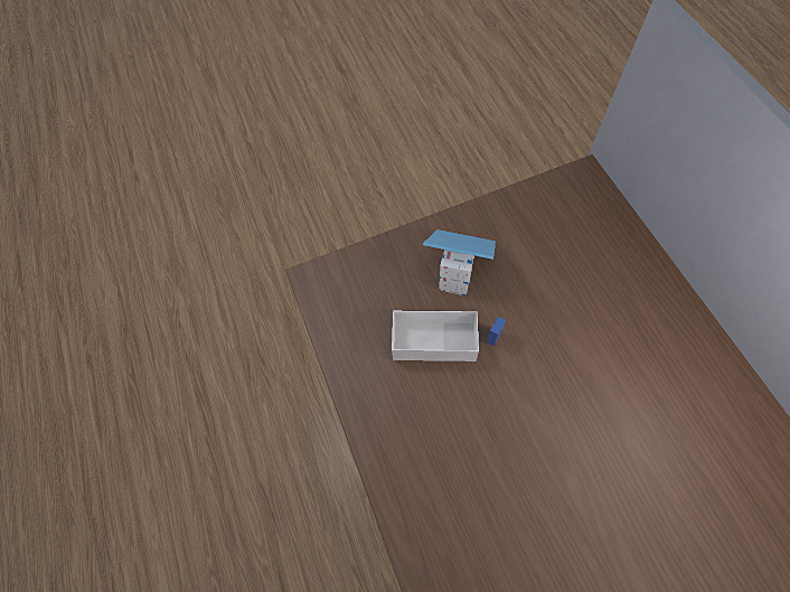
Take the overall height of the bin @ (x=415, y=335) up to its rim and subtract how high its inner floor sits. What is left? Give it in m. About 0.058 meters.
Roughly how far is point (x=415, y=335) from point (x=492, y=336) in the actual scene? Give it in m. About 0.155 meters.
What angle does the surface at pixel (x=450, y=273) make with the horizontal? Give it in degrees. About 89°.
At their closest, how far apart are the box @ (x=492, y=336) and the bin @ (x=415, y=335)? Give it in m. About 0.022 meters.
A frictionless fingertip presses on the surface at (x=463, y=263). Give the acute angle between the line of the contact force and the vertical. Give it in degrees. About 1°.
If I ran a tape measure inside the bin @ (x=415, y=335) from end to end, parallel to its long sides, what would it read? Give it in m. About 0.158 meters.
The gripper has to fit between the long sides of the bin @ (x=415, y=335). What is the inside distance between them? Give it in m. About 0.077 meters.
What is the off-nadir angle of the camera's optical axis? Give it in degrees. About 25°.
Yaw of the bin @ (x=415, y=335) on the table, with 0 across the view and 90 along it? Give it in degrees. About 2°.
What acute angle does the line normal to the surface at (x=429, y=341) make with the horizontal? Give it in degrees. About 90°.
